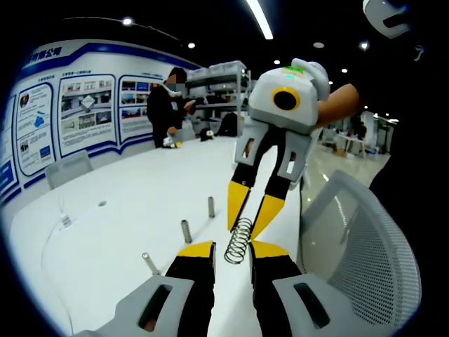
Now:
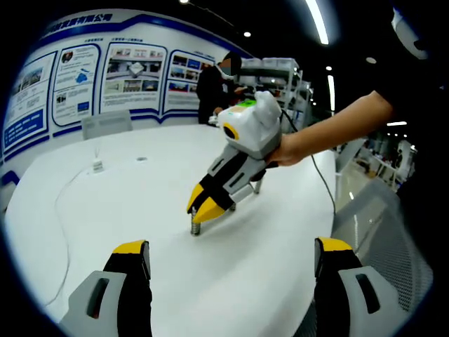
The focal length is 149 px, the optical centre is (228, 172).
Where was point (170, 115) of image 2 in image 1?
[128, 144]
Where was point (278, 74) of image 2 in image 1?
[226, 79]
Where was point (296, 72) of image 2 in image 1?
[244, 74]
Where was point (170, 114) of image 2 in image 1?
[127, 143]
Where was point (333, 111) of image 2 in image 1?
hidden
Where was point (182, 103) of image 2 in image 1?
[137, 129]
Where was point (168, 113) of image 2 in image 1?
[125, 142]
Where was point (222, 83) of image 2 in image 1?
[171, 101]
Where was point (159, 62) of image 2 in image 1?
[109, 91]
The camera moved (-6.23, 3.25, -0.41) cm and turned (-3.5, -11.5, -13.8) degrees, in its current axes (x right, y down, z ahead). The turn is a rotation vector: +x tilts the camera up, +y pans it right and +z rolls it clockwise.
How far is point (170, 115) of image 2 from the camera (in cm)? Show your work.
Match in image 1: (128, 144)
Lens distortion: too large to triangulate
Estimated depth ≈ 222.5 cm
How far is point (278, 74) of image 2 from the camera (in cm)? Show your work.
Match in image 1: (226, 79)
Lens distortion: too large to triangulate
Estimated depth ≈ 219.9 cm
